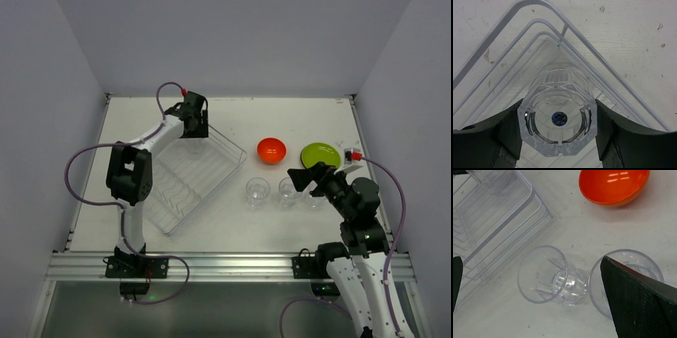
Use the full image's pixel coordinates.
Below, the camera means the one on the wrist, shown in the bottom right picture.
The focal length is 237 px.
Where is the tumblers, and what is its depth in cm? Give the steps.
Location: (549, 274)
Edges: (551, 301), (553, 246)
Span in pixels = sqrt((553 - 551)^2 + (301 - 246)^2) = 55 px
Real span: about 9.7 cm
Depth = focal length * real span / span in pixels = 237 * 9.7 / 55 = 41.8 cm
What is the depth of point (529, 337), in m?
0.396
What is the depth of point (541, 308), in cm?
40.7
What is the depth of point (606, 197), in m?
0.394
